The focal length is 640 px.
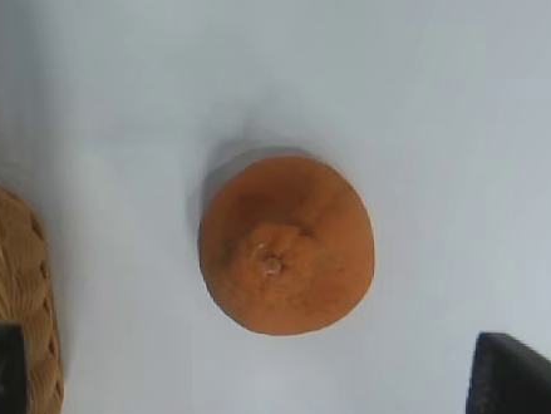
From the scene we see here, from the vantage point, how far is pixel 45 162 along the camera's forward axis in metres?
0.341

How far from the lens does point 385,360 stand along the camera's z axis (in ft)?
1.065

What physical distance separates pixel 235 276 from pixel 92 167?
0.377ft

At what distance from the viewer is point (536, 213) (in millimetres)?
312

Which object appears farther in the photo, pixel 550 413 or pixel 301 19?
pixel 301 19

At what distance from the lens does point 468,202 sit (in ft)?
1.035

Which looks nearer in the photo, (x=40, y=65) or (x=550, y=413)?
(x=550, y=413)

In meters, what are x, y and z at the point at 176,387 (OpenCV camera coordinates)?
(-0.052, 0.095, 0.340)

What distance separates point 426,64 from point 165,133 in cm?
13.5

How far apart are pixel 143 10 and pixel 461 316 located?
22.2 centimetres

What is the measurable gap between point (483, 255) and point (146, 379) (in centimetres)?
18.4

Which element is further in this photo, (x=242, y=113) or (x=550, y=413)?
(x=242, y=113)

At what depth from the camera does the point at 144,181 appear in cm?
33.5

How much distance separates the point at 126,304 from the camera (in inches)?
13.39

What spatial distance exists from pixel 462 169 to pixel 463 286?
0.057m

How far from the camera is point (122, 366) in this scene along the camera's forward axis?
0.343m

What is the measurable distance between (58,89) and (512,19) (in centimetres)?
23.0

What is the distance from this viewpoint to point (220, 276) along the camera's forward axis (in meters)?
0.284

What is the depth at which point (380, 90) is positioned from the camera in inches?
12.51

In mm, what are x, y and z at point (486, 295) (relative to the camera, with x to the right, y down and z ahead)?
(101, 43, 317)

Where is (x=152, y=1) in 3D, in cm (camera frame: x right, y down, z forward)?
(-6.3, -10.6, 33.0)
